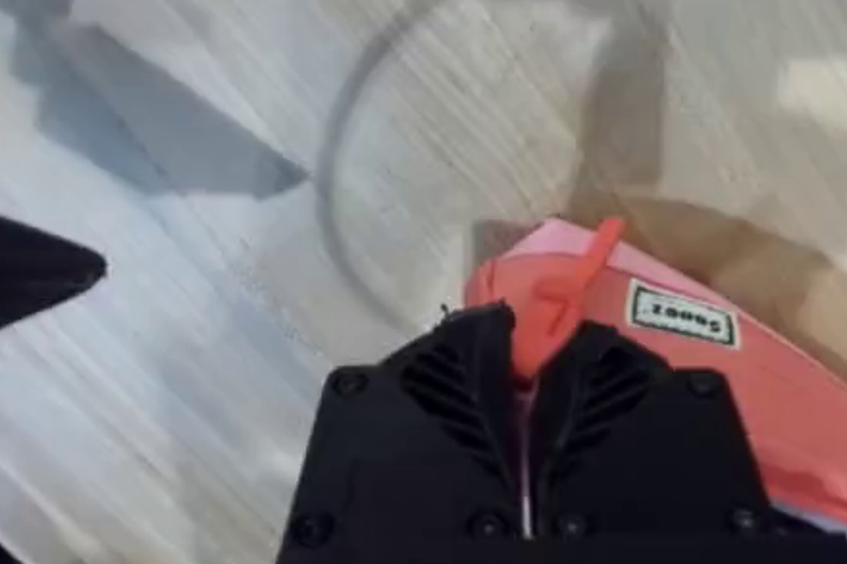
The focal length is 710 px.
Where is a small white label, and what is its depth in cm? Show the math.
Location: (665, 310)
Edge pixels: (628, 300), (738, 336)
Apparent size = sqrt((738 - 628)^2 + (336 - 300)^2) = 116 px
Physical size ≈ 3.6 cm
Depth = focal length * physical size / apparent size = 710 * 3.6 / 116 = 22.0 cm
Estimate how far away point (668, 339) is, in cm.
21.1
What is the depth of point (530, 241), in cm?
23.4
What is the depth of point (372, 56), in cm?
24.3
